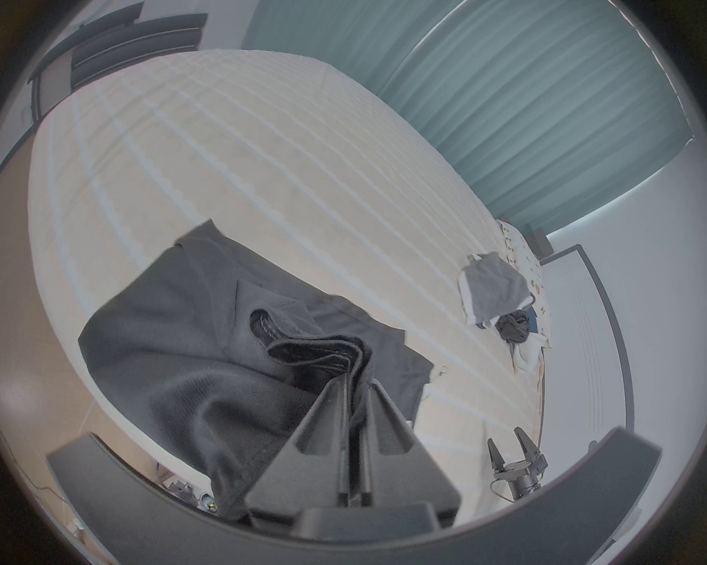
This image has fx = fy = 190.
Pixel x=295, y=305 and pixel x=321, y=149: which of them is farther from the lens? Pixel x=321, y=149.
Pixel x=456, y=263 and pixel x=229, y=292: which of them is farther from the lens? Pixel x=456, y=263.
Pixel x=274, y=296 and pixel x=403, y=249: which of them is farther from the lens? Pixel x=403, y=249.
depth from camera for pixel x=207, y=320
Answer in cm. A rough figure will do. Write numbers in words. Fourteen centimetres.
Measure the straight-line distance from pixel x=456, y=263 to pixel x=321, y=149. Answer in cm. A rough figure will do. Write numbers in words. Forty-one centimetres.
